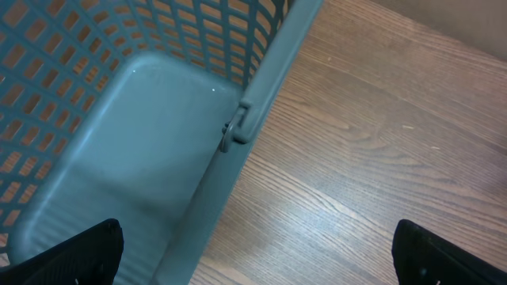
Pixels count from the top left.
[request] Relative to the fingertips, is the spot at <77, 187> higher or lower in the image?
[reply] The spot at <77, 187> is higher in the image.
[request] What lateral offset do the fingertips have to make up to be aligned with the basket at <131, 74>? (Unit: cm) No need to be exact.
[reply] 20 cm left, more or less.
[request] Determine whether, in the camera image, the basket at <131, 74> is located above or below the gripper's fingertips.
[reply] The basket at <131, 74> appears above the gripper's fingertips in the camera image.
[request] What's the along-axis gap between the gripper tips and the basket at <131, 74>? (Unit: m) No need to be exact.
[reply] Roughly 0.35 m ahead of the tips.
